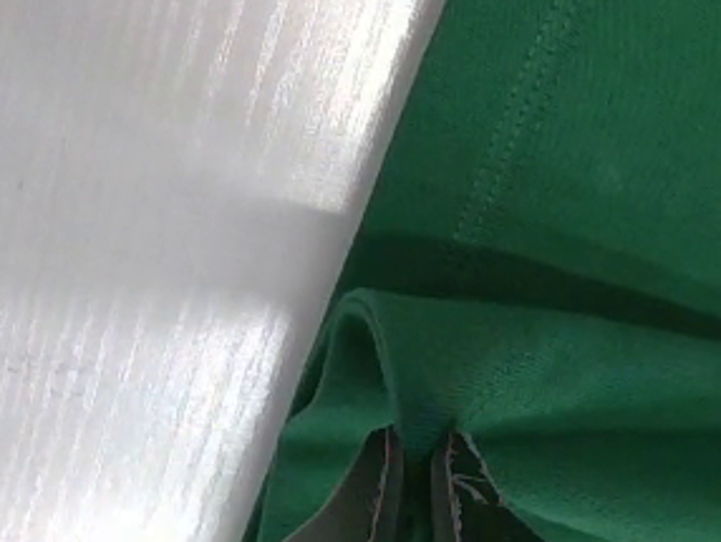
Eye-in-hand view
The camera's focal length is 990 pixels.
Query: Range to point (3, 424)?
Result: Roughly 6.6 in.
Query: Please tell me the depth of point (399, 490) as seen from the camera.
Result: Roughly 4.7 in.
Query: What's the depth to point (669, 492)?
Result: Roughly 7.2 in.
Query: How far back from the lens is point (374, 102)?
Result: Roughly 6.3 in.
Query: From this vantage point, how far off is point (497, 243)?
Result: Roughly 6.7 in.
